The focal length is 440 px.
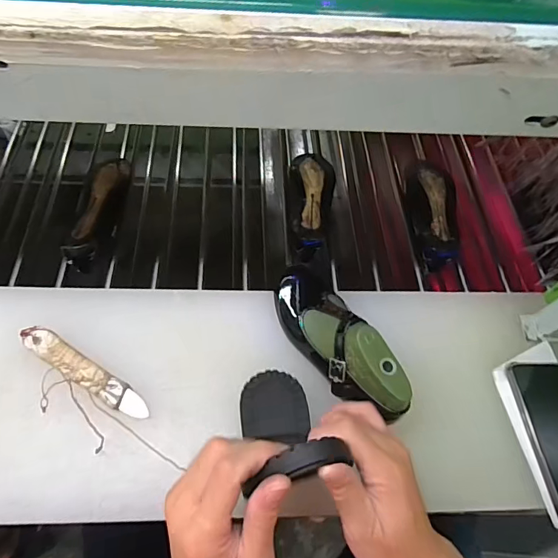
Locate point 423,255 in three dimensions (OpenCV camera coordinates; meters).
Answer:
(0.215, -0.041, 0.675)

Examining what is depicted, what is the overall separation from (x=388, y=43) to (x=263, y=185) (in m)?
0.65

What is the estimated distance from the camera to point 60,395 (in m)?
0.47

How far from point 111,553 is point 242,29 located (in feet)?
2.03

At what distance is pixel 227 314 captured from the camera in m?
0.55

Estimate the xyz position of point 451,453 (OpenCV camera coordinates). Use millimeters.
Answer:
(202, 202, 565)

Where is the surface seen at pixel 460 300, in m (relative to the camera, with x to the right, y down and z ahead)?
(0.237, 0.023, 0.604)

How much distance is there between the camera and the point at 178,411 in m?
0.49

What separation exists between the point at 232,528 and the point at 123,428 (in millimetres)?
193

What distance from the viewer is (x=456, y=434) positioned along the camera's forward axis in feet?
1.86

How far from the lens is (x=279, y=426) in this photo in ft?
1.48

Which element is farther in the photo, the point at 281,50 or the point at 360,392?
the point at 360,392

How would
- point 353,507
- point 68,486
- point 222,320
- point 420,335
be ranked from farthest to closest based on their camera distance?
point 420,335
point 222,320
point 68,486
point 353,507

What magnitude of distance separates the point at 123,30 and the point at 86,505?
1.396 ft

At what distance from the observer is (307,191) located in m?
0.67

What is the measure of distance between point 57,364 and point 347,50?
0.43 meters

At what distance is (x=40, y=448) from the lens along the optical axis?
0.45m

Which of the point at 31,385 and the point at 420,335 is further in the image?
the point at 420,335

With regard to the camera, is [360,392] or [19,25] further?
[360,392]

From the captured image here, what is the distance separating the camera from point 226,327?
0.54 m

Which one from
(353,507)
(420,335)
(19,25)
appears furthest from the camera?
(420,335)

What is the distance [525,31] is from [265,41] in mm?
201

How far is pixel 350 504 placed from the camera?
1.127 ft
